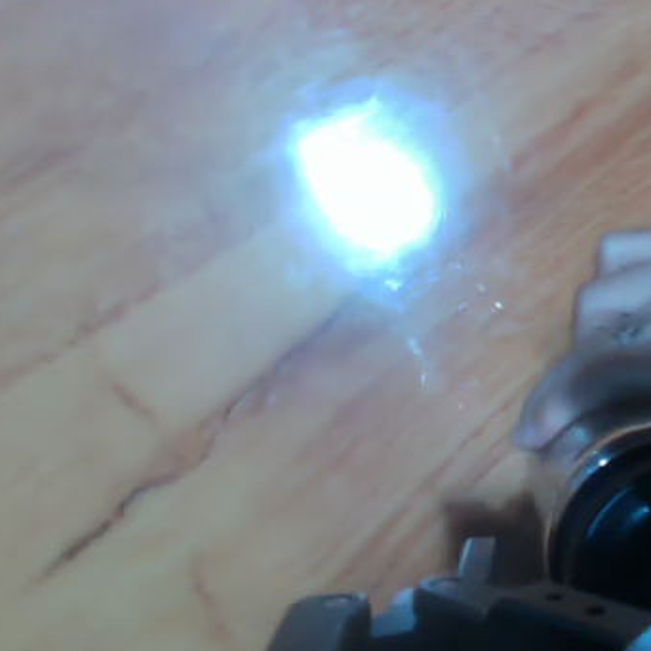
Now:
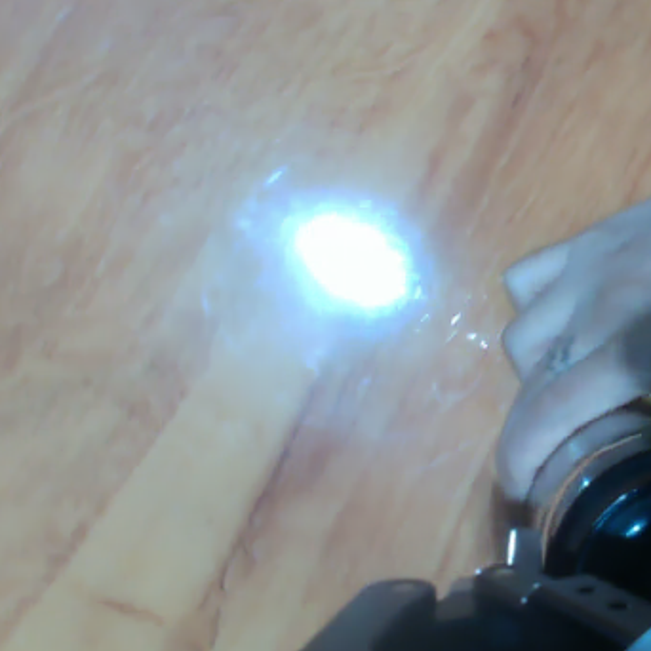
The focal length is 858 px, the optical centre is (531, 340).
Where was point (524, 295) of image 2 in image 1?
[611, 263]
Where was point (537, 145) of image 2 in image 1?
out of view
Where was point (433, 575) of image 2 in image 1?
[421, 482]
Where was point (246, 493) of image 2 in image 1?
[284, 339]
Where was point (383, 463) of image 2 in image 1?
[419, 363]
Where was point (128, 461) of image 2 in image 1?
[189, 264]
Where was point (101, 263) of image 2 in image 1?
[240, 73]
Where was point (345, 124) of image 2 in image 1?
[514, 42]
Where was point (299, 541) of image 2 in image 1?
[314, 402]
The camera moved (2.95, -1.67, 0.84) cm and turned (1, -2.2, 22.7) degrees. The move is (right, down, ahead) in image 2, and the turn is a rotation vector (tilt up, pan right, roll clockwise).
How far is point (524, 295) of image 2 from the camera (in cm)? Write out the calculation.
Match in image 1: (611, 263)
Lens distortion: small
With the camera's turn undone = (611, 263) rotated by (-1, 2.2, -22.7) degrees = (610, 246)
Shift in x = 610 − 524 = 86 px
Pixels from centre = 610 − 531 = 79 px
Depth = (focal length × move right − pixels from centre × move ahead) / shift = (858 × 2.95 − 79 × 0.84) / 86 = (2531.1 − 66.36) / 86 = 2464.74 / 86 = 28.7 cm
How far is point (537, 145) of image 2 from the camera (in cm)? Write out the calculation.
Match in image 1: out of view, so can't triangulate
Estimated depth ≈ 29.3 cm
